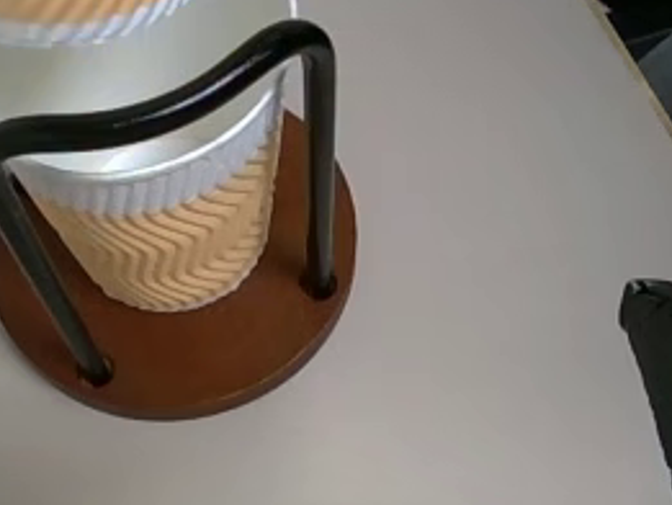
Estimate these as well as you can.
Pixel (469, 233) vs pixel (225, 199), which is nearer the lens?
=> Pixel (225, 199).
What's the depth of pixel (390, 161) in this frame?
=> 0.303 m.
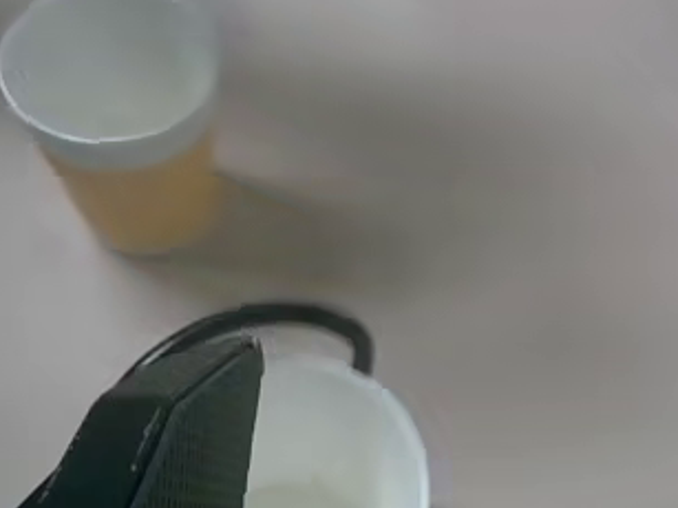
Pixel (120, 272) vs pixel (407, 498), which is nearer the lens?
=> Pixel (407, 498).
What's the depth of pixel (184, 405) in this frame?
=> 0.079 m.
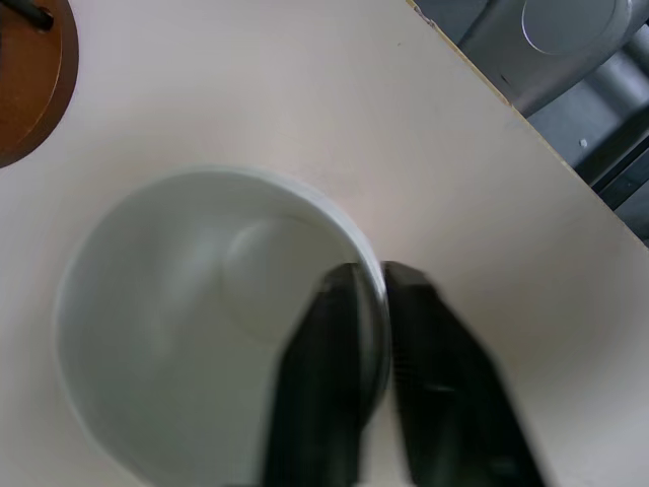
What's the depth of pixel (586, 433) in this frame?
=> 0.173 m.
